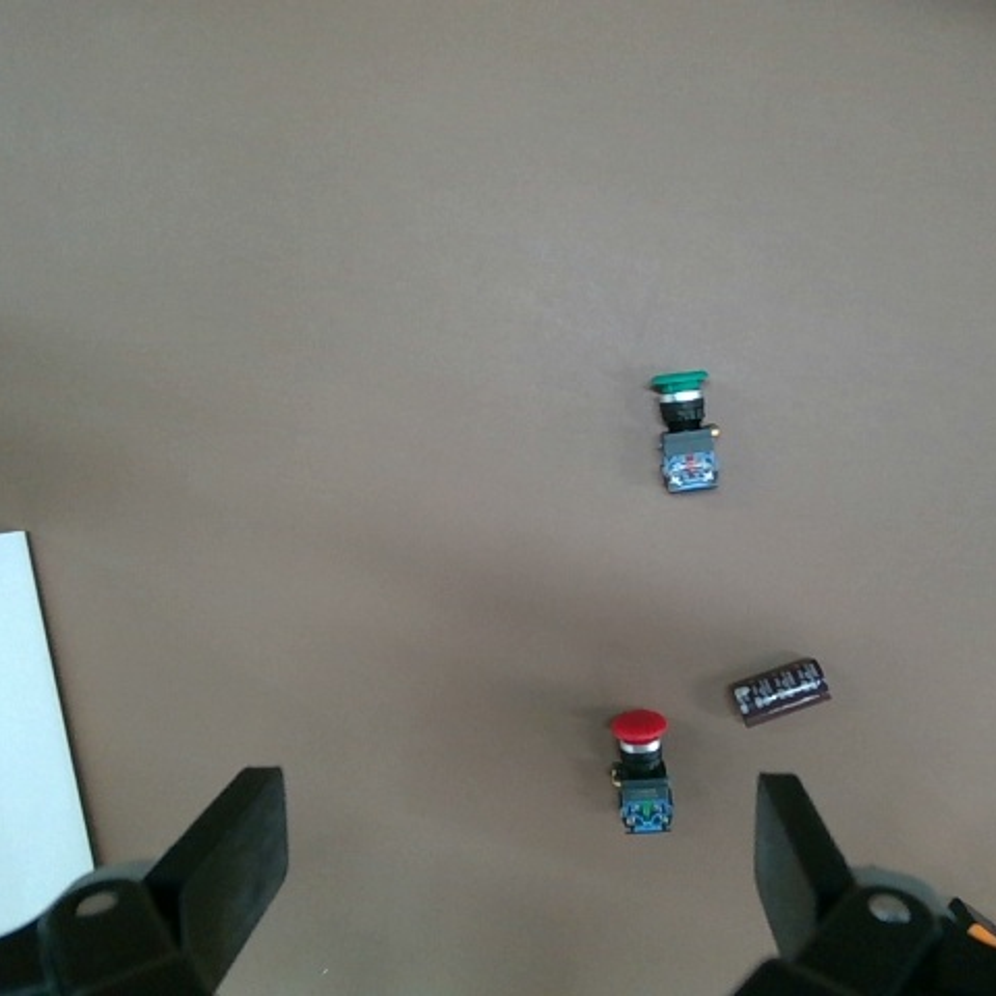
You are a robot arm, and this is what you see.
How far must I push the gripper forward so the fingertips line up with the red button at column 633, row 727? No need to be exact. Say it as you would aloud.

thirty-seven centimetres

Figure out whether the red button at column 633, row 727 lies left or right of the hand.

right

